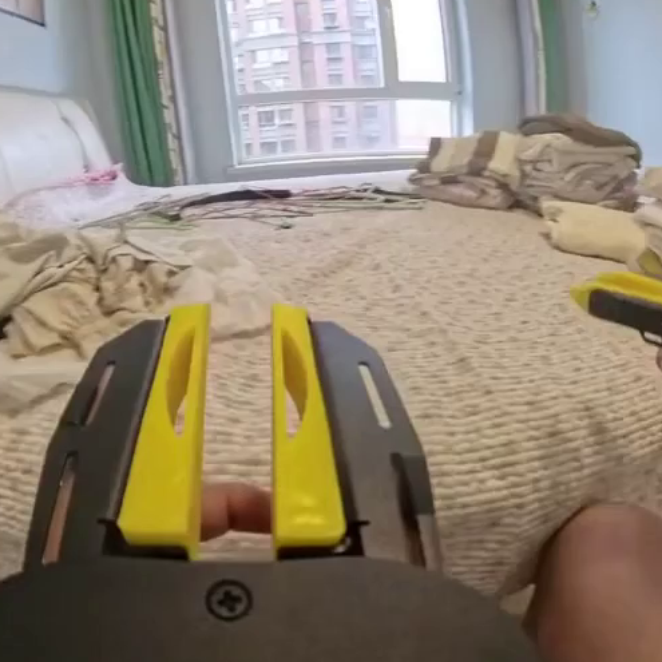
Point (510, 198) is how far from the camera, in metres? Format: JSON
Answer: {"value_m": 1.09}
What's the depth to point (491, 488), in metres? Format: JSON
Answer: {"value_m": 0.29}
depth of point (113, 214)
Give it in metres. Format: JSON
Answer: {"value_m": 1.11}
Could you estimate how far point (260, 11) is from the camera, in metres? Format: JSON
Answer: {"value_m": 1.95}
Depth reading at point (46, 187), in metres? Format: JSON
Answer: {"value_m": 0.99}
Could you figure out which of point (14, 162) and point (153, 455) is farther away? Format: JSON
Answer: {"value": "point (14, 162)"}
